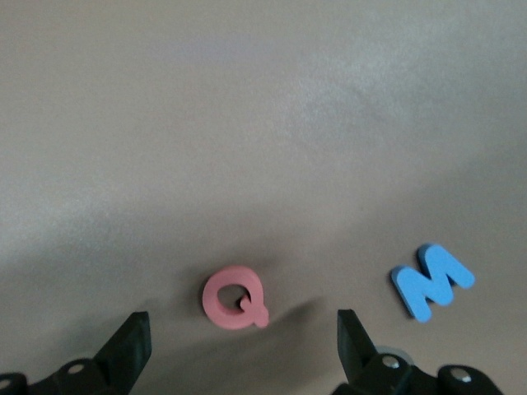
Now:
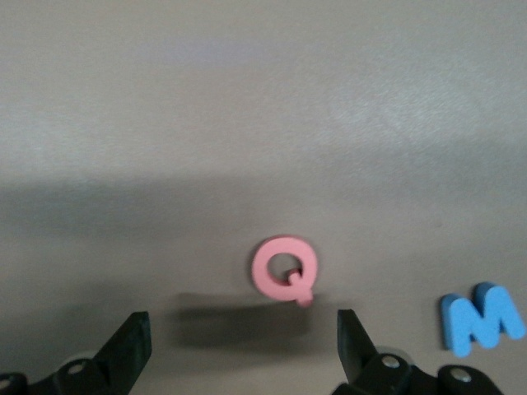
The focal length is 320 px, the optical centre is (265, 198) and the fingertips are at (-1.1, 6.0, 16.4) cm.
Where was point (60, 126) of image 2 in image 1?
out of view
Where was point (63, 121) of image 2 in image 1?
out of view
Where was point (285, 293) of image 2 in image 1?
[242, 320]
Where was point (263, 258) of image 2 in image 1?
[211, 296]
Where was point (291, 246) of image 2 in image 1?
[231, 277]
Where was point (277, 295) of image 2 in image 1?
[236, 325]
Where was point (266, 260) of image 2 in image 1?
[214, 296]
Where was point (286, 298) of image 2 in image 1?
[244, 324]
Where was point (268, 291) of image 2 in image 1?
[226, 324]
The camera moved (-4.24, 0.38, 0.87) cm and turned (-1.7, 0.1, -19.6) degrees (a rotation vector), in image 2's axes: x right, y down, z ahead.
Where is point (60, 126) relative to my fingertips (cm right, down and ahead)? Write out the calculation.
Same point in image 1: out of view, so can't triangulate
Depth by eye: about 15.6 cm
Right of the camera = (x - centre x) * depth / focal length = (60 - 265) * 15.6 / 320 = -10.0 cm
Down from the camera = (y - centre y) * depth / focal length = (126 - 198) * 15.6 / 320 = -3.5 cm
From the fingertips = (right, down, depth) - fingertips = (-10.0, -3.5, 15.6) - (-1.1, 6.0, 16.4) = (-8.9, -9.5, -0.8) cm
Would closing now pinch that exact spot? no
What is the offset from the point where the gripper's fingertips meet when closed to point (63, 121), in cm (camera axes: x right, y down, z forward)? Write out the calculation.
Same point in image 1: out of view, so can't triangulate
Depth by eye: about 15.6 cm
Right of the camera: about -10.0 cm
Down from the camera: about -3.8 cm
From the fingertips = (right, down, depth) - fingertips = (-10.0, -3.8, 15.6) - (-1.1, 6.0, 16.4) = (-8.9, -9.8, -0.8) cm
Would closing now pinch that exact spot? no
